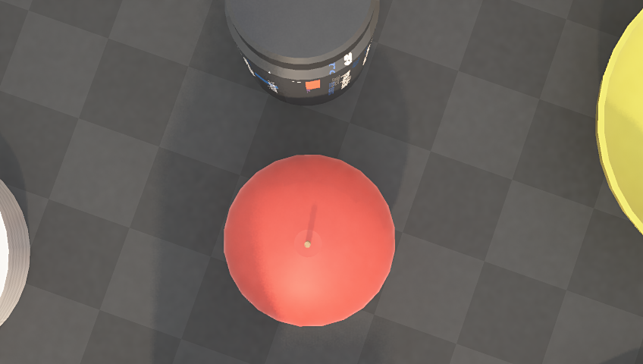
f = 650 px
Of the spot at (403, 94) and the spot at (329, 161), which sits deeper in the scene? Answer: spot at (403, 94)
Of the spot at (588, 105) and the spot at (312, 42), which sits deeper in the scene? Answer: spot at (588, 105)
Of the spot at (385, 28) and the spot at (356, 235), which sits deeper in the scene? Answer: spot at (385, 28)
Tell me the distance from the viewpoint to the spot at (326, 38). [mm] Just the number. Answer: 259
Estimate the real-world distance between the spot at (403, 94) and the spot at (385, 28). [mm] Just the number. Answer: 38
